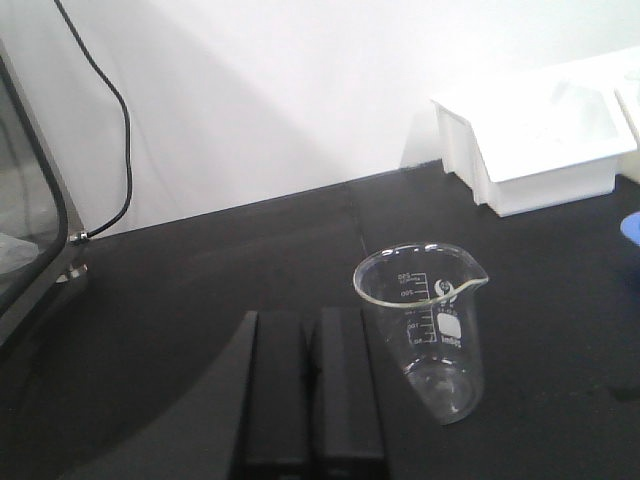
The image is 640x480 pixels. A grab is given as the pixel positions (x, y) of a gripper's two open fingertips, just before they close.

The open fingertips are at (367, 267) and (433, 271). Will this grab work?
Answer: No

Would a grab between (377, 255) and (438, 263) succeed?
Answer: No

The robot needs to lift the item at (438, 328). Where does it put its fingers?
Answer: [[356, 313], [491, 295]]

